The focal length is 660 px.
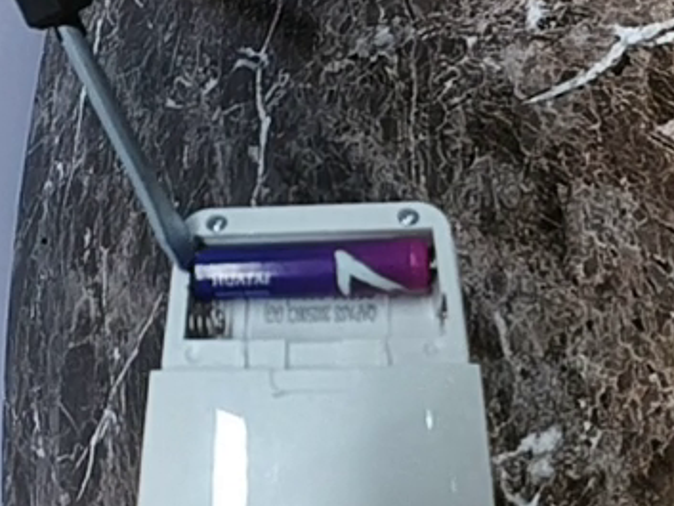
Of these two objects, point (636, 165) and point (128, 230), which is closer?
point (636, 165)

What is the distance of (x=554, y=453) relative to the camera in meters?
0.21

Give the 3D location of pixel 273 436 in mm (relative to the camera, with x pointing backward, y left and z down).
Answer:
(-96, 9, 28)

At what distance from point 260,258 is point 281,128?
22.9cm

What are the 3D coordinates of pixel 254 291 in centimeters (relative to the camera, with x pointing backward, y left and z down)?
(-11.6, 1.5, 0.7)

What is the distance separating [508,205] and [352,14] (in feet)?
0.46

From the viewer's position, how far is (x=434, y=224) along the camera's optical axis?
12.0 cm

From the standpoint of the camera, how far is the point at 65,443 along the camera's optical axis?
1.448 feet

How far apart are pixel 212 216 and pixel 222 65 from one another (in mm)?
289

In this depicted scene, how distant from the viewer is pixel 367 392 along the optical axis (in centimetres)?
10.0

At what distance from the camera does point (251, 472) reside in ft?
0.31

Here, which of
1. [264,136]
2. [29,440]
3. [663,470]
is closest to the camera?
[663,470]

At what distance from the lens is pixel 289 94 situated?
33.7 cm

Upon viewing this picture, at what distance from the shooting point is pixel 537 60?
0.778 feet

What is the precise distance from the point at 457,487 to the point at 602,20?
0.19 m

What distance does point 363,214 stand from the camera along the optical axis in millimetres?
121

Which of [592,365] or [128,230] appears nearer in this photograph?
[592,365]

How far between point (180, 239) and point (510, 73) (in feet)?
0.57

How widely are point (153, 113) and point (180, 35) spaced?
0.06 meters

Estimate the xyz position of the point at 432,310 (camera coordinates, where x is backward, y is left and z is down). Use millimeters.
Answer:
(-116, -17, 10)

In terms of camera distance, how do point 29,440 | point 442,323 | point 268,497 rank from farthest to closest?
point 29,440 → point 442,323 → point 268,497

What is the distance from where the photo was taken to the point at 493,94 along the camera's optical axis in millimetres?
250

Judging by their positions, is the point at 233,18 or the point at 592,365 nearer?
the point at 592,365
